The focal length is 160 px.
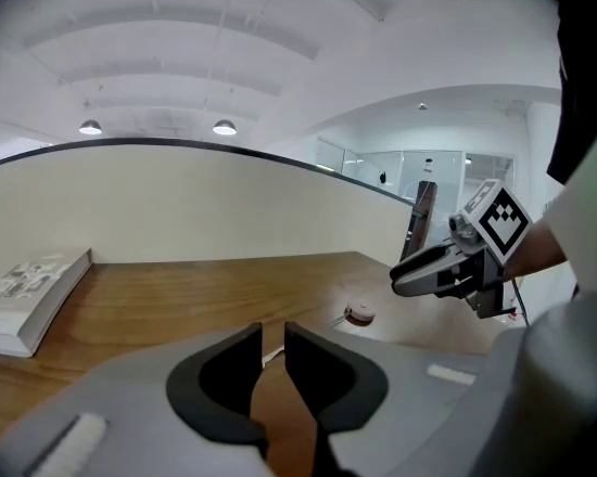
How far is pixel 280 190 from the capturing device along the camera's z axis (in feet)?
1.360

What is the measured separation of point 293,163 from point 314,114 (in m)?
2.911

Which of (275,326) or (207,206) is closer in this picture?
(275,326)

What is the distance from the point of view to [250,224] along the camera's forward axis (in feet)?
1.288

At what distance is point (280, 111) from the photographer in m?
3.322

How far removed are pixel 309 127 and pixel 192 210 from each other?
10.307ft

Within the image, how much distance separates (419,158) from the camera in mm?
2901

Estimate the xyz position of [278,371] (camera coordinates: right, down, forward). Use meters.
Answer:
(-0.018, 0.139, 0.141)

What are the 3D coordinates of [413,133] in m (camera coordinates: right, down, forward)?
(2.431, -2.177, 2.795)

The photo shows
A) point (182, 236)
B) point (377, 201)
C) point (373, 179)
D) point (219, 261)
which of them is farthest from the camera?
point (373, 179)

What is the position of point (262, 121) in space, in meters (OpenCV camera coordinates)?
(-0.972, -3.395, 4.109)

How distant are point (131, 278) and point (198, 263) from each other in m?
0.143

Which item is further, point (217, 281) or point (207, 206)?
point (207, 206)

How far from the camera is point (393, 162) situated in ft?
11.030

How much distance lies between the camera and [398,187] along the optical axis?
131.38 inches

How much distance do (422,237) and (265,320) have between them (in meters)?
1.578

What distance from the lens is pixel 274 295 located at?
277 millimetres

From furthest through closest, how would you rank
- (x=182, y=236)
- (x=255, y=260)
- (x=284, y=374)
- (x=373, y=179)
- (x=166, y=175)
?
(x=373, y=179) > (x=255, y=260) > (x=182, y=236) > (x=166, y=175) > (x=284, y=374)

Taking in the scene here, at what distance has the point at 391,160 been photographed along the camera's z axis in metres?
3.403

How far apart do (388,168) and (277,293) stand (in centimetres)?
422.7

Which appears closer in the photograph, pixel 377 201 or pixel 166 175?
pixel 166 175

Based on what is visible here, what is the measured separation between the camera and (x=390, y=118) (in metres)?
2.929

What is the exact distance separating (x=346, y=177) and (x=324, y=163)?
347.8 cm
